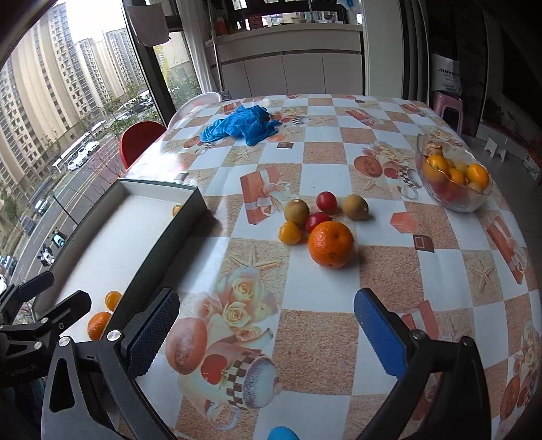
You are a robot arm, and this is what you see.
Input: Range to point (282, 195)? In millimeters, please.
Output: 242
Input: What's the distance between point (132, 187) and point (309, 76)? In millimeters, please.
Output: 1479
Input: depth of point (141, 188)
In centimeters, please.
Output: 28.5
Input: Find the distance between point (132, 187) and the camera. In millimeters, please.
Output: 294
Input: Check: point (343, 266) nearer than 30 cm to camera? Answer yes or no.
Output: Yes.
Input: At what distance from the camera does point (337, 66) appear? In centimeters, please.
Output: 105.9
